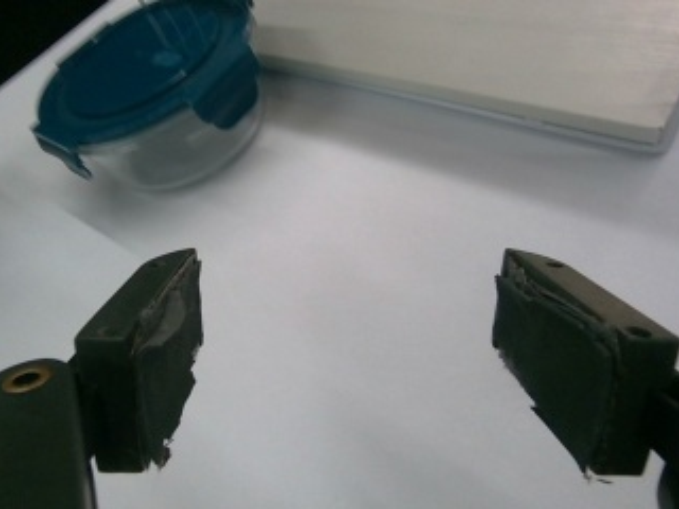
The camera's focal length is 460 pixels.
From where the picture was taken, the round container at x=151, y=96 is about 24.3 centimetres away.
Seen from the camera, the surface at x=49, y=149 lies at a depth of 25.9 centimetres.
The depth of the surface at x=75, y=138 is 24.4 centimetres.
The z-distance from the camera to the surface at x=520, y=399 is 18.0 centimetres.
The depth of the surface at x=514, y=450 is 17.1 centimetres.
